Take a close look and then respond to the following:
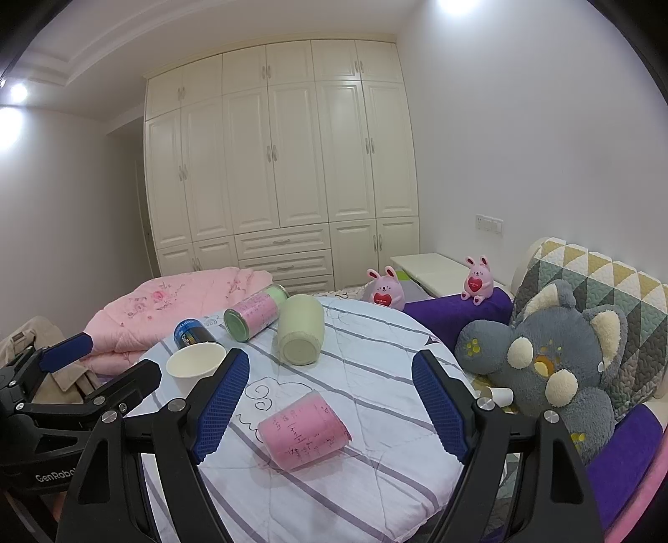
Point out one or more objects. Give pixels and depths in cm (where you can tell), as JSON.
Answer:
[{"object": "pink cup", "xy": [302, 428], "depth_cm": 19.4}, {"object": "grey plush toy", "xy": [551, 363]}]

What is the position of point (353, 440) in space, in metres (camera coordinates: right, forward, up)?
(0.026, 0.230, -0.158)

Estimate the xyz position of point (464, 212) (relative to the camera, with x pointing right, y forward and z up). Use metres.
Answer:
(0.856, 1.413, 0.467)

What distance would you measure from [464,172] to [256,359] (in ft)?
5.110

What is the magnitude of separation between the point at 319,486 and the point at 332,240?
200.6 centimetres

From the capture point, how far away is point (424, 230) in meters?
2.035

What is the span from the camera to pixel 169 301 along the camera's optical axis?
3.632 ft

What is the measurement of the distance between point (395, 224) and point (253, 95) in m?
1.661

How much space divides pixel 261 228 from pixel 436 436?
2014 mm

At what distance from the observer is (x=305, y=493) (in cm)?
17.4

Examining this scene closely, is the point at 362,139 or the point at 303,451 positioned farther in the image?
the point at 362,139

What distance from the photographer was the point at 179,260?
6.576 ft

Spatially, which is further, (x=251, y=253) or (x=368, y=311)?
(x=251, y=253)

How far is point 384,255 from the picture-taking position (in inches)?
86.06

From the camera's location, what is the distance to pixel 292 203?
1.981 metres

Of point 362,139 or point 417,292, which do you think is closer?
point 417,292

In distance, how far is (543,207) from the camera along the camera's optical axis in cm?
77.3

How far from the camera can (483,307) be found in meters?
0.765
